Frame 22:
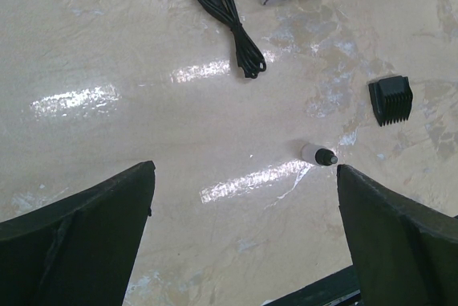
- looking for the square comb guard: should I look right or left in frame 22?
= right
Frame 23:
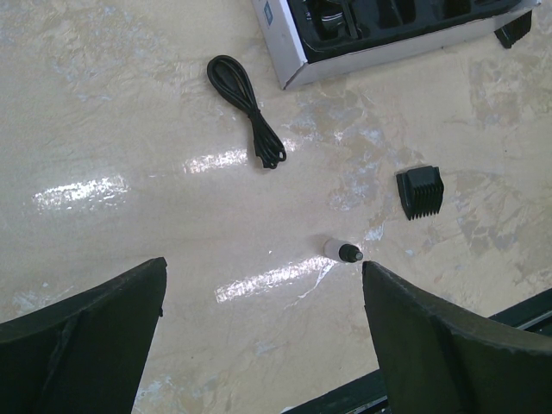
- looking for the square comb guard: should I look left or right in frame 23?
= right
